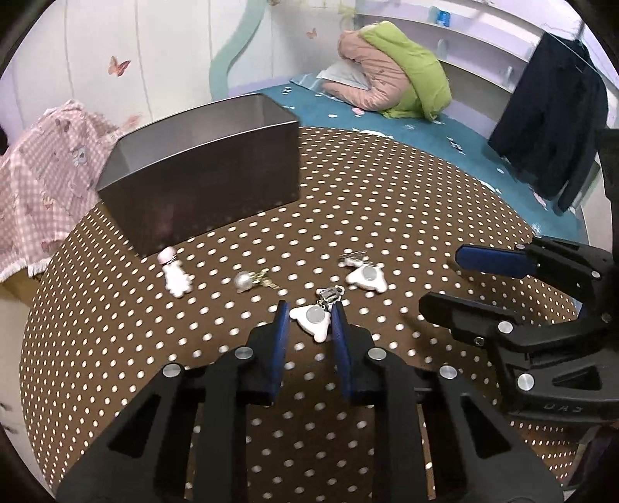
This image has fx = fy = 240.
* **distance camera to the spot at (x=420, y=112):** 1042 mm.
* **the spot at (x=488, y=344) depth estimate:** 71 mm.
* **distance from camera to the spot at (x=468, y=97):** 1008 mm.
* **range the spot at (x=261, y=397) to the spot at (x=488, y=344):** 90 mm.
* **lens-to-spot at (x=357, y=83) distance:** 1035 mm.
* **nearest to cam (the spot at (x=261, y=397)|the spot at (x=302, y=101)):** The spot at (x=261, y=397).
* **camera-to-spot at (x=224, y=113) distance:** 185 mm.
